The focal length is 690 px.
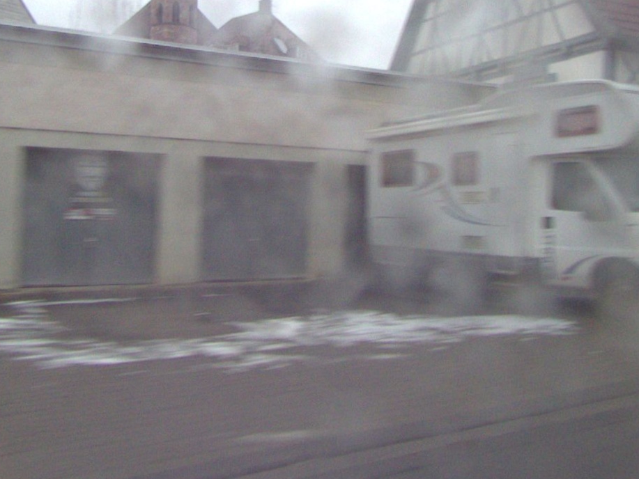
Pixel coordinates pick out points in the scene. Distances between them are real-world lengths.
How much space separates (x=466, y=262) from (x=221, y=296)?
3.75m

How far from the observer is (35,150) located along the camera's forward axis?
411 inches

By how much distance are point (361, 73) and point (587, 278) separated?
6.10 m

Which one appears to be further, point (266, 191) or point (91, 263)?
point (266, 191)

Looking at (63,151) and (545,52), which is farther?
(545,52)

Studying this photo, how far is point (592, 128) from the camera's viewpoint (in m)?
8.87

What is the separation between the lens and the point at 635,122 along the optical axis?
28.0 ft

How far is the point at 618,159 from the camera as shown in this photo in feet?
30.0

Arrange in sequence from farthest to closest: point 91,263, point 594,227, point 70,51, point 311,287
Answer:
1. point 311,287
2. point 91,263
3. point 70,51
4. point 594,227

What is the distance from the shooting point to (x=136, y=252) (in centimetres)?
1149

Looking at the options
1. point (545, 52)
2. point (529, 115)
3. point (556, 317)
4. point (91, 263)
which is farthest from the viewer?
point (545, 52)

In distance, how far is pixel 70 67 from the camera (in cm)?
1045

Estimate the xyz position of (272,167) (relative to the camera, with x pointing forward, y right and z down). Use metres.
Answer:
(12.83, -0.91, -1.30)

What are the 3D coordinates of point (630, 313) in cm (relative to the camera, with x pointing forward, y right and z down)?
(876, 367, 83)

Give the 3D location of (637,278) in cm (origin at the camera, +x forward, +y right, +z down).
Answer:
(858, 369, 42)

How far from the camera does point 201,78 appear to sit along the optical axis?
11.7m

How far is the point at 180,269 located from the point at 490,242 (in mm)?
5067

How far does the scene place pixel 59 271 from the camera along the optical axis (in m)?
10.8

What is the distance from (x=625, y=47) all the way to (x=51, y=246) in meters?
12.5

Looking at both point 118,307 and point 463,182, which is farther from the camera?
point 463,182

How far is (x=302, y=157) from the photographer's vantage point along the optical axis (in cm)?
1288

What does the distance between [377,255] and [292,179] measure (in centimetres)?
212

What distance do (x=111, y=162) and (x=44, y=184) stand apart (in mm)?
1181
